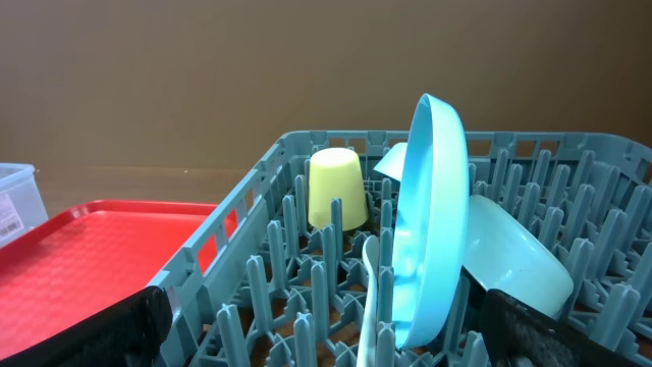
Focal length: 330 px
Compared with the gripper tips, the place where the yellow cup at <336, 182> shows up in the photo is higher.
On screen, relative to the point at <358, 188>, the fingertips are lower.
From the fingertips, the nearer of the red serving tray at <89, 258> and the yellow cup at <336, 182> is the yellow cup.
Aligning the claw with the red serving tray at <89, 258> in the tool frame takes 30.3 cm left and 19.3 cm down.
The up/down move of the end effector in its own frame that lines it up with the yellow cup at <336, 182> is 8.3 cm down.
